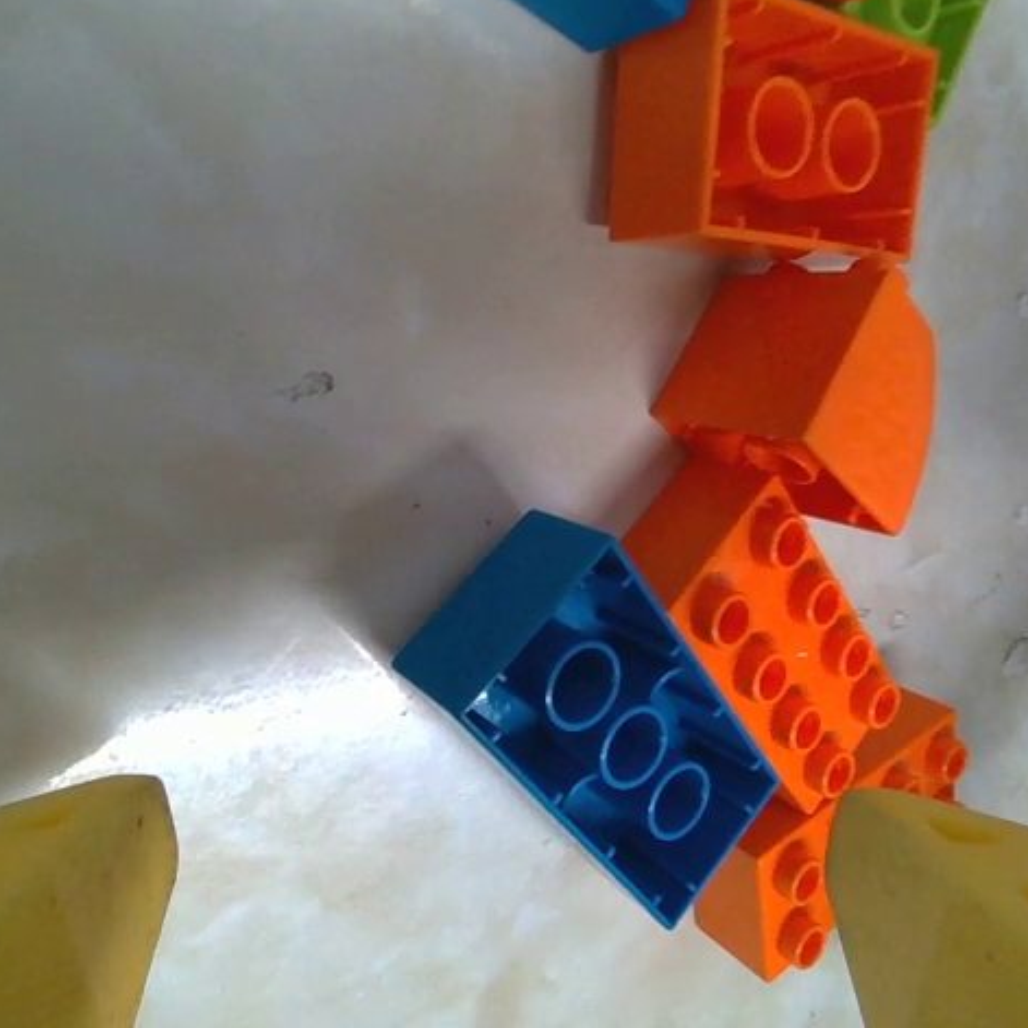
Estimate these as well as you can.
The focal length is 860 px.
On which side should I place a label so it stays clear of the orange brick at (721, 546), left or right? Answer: left
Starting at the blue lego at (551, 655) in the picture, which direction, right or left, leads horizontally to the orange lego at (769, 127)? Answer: right
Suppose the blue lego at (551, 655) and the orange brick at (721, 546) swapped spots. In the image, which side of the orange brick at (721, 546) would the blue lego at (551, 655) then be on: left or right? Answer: right
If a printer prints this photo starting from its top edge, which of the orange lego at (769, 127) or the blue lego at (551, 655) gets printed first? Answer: the orange lego
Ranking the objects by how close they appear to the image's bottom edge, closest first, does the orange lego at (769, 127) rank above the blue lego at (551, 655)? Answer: no
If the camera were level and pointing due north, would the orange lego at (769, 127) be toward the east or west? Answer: east
